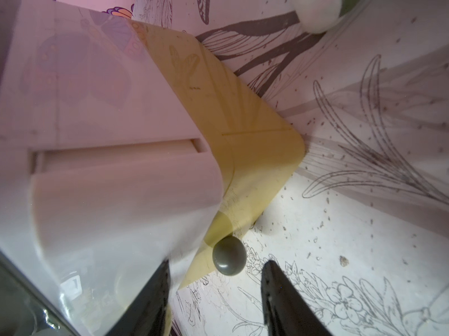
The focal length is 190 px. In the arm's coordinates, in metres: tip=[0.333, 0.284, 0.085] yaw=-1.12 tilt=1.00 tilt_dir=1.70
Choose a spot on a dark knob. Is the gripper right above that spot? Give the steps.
Dark knob: pixel (229, 255)
Spot straight below the gripper: (305, 228)
Error right in the image ≈ -0.037 m
Error up in the image ≈ -0.026 m
Image right, in the arm's axes = (cos(yaw), sin(yaw)) = (cos(-1.12), sin(-1.12)) = (0.436, -0.900)
Image up, in the arm's axes = (-sin(yaw), cos(yaw)) = (0.900, 0.436)
Move = error right * image right + error up * image up = -0.037 * (0.436, -0.900) + (-0.026) * (0.900, 0.436) = (-0.040, 0.022) m
New position = tip + move = (0.333, 0.284) + (-0.040, 0.022) = (0.293, 0.306) m
Length of the move = sqrt((-0.040)^2 + 0.022^2) = 0.046 m
Lined up (within 0.02 m)? 0.046 >= 0.02, so no
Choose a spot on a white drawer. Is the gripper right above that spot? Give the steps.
White drawer: pixel (98, 188)
Spot straight below the gripper: (305, 228)
Error right in the image ≈ 0.002 m
Error up in the image ≈ 0.050 m
Image right, in the arm's axes = (cos(yaw), sin(yaw)) = (cos(-1.12), sin(-1.12)) = (0.436, -0.900)
Image up, in the arm's axes = (-sin(yaw), cos(yaw)) = (0.900, 0.436)
Move = error right * image right + error up * image up = 0.002 * (0.436, -0.900) + 0.050 * (0.900, 0.436) = (0.046, 0.020) m
New position = tip + move = (0.333, 0.284) + (0.046, 0.020) = (0.379, 0.304) m
Length of the move = sqrt(0.046^2 + 0.020^2) = 0.050 m
Lined up (within 0.02 m)? 0.050 >= 0.02, so no
